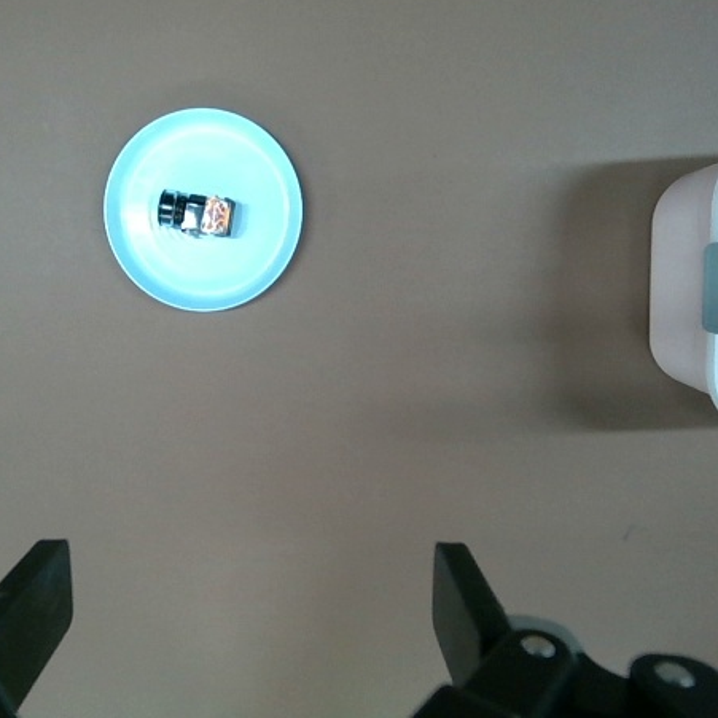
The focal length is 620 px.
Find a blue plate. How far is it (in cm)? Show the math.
Pixel: (202, 152)
Edges: (202, 109), (202, 311)
Size in pixels = 311 - 109 = 202 px
Physical size ~ 18.5 cm
Depth = focal length * physical size / size in pixels = 620 * 18.5 / 202 = 56.8 cm
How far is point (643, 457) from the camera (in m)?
0.604
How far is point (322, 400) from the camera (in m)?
0.608
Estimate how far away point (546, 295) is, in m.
0.588
